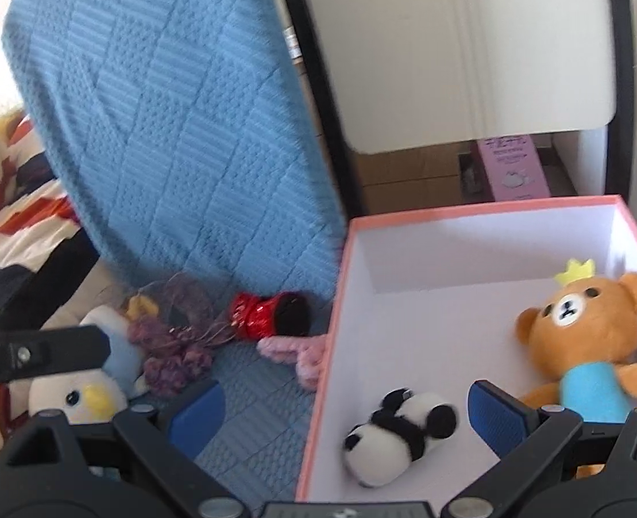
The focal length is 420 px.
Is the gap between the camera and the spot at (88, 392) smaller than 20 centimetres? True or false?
False

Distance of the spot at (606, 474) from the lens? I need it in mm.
The spot at (606, 474) sits about 54 millimetres away.

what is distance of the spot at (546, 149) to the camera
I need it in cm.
It's 106.2 centimetres away.

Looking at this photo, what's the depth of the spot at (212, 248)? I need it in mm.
About 472 millimetres.

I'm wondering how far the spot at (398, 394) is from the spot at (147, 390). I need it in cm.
Somewhere around 31.3 centimetres.

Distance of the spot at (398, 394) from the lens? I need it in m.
0.367 metres from the camera.

